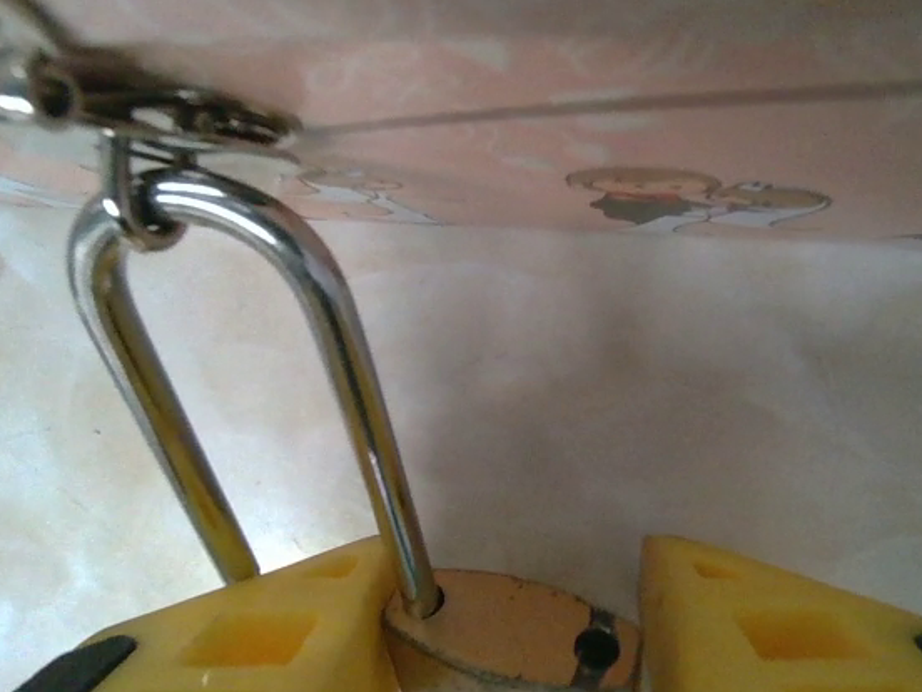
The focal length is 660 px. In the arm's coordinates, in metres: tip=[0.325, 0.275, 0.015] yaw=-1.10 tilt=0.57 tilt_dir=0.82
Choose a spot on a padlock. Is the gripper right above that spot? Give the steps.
Padlock: at (505, 636)
Where the gripper would land: (525, 569)
Error right in the image: about 0.000 m
Error up in the image: about -0.004 m
Image right, in the arm's axes = (cos(yaw), sin(yaw)) = (cos(-1.10), sin(-1.10)) = (0.454, -0.891)
Image up, in the arm's axes = (-sin(yaw), cos(yaw)) = (0.891, 0.454)
Move = error right * image right + error up * image up = 0.000 * (0.454, -0.891) + (-0.004) * (0.891, 0.454) = (-0.004, -0.002) m
Target = tip + move = (0.325, 0.275) + (-0.004, -0.002) = (0.321, 0.273) m
Distance to move = sqrt((-0.004)^2 + (-0.002)^2) = 0.004 m
Lined up (within 0.02 m)? 0.004 < 0.02, so yes
